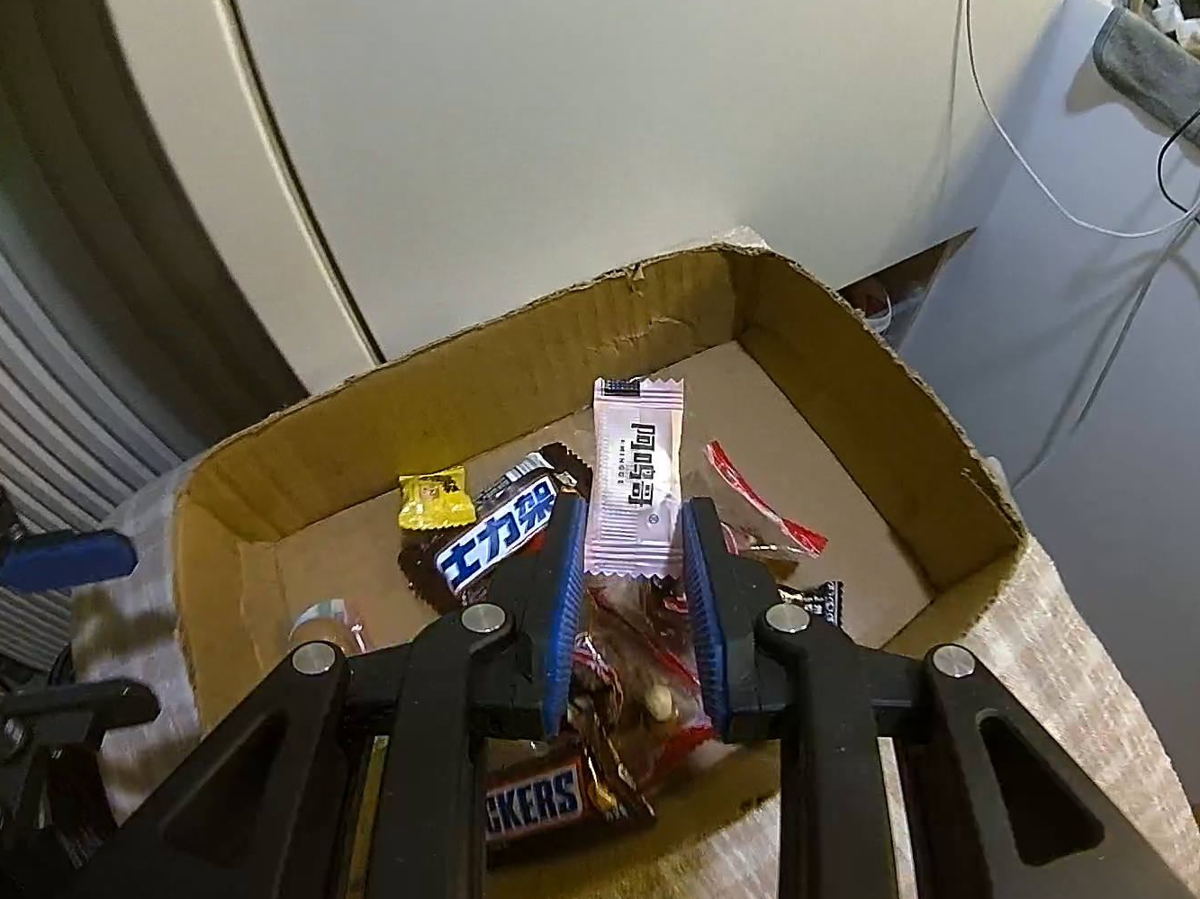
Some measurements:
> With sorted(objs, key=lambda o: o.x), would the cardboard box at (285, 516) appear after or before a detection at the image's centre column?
before
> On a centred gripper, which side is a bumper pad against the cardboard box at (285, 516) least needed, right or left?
right
